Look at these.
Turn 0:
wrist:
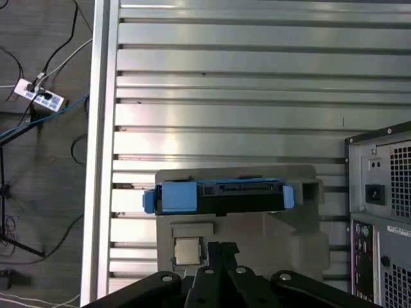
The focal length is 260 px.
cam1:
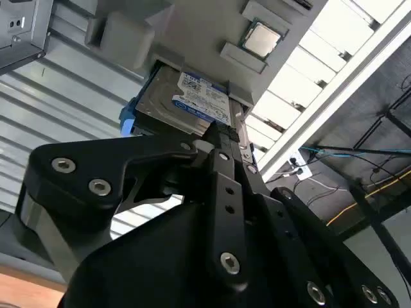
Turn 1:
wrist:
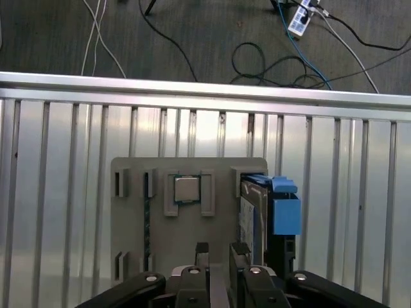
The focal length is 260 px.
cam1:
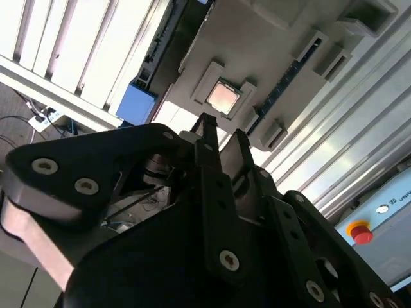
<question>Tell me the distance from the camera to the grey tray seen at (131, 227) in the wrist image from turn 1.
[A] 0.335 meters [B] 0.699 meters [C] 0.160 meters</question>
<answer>A</answer>
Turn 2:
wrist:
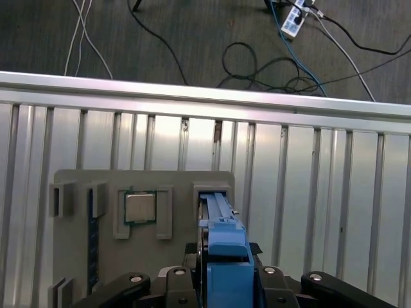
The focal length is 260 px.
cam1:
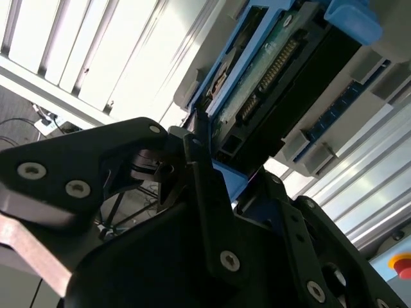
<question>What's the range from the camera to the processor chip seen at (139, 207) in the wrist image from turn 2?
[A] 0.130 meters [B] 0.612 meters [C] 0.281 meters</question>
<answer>C</answer>
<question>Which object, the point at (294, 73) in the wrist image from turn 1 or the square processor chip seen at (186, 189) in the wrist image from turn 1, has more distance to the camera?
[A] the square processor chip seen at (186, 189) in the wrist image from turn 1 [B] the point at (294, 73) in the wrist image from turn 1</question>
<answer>B</answer>
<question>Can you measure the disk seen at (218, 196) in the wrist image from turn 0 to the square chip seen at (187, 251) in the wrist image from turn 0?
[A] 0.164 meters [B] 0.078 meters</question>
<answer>A</answer>
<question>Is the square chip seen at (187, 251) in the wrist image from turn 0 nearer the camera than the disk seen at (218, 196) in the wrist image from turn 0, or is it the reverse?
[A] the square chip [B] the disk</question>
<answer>B</answer>
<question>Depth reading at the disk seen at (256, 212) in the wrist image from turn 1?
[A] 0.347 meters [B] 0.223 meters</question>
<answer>B</answer>
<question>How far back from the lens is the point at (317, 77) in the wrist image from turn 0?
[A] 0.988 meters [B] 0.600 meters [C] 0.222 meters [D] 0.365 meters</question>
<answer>D</answer>
